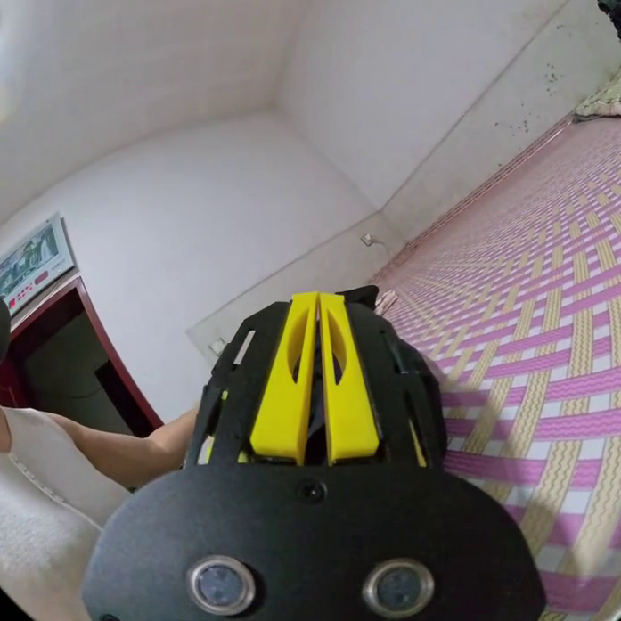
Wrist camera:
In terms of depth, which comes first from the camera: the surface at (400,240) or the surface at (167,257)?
the surface at (167,257)
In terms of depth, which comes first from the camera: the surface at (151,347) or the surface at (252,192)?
the surface at (151,347)
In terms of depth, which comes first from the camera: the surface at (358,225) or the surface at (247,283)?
the surface at (247,283)
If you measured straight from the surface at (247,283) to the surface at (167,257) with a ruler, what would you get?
approximately 2.1 feet
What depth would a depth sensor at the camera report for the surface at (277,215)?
approximately 6.6 feet
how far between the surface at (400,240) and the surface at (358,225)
approximately 1.4 feet
